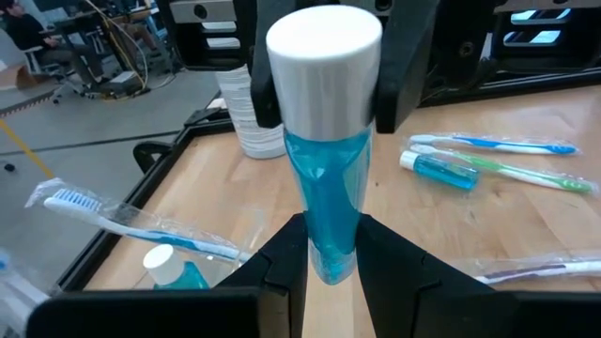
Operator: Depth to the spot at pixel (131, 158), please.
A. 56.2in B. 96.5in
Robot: B
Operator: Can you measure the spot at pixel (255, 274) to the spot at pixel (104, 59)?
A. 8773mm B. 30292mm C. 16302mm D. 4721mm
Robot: D
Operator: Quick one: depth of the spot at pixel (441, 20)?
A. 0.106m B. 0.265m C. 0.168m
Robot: A
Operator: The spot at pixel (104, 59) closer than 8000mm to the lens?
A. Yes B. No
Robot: A
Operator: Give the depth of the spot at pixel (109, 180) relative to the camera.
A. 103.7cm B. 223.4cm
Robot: B
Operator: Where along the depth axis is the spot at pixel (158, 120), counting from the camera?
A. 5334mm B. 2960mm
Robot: B
